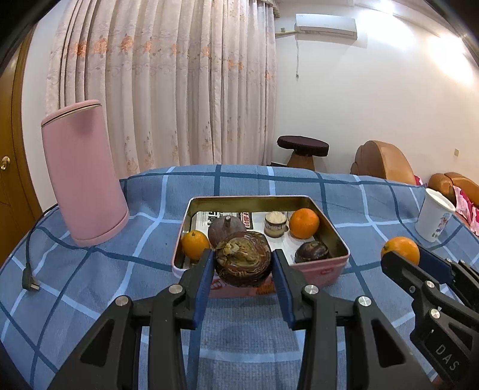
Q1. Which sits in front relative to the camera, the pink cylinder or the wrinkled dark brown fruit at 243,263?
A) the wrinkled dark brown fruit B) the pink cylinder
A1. A) the wrinkled dark brown fruit

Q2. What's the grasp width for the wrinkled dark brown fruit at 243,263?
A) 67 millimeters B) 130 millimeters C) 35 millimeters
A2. C) 35 millimeters

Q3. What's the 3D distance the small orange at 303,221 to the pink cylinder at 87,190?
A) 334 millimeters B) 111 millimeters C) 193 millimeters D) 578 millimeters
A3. A) 334 millimeters

